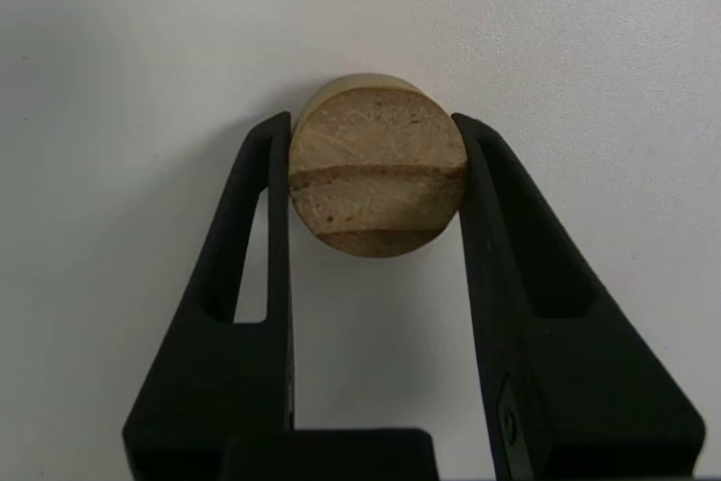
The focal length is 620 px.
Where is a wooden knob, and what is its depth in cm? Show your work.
Position in the image: (378, 147)
Opposite edges: (369, 255), (385, 76)
Size in the image = sqrt((385 - 369)^2 + (255 - 76)^2) = 180 px
Actual size: about 3.2 cm
Distance from the camera = focal length * actual size / size in the image = 620 * 3.2 / 180 = 11.0 cm
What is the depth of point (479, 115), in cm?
12.8
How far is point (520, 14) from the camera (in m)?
0.12
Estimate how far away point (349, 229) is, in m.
0.11
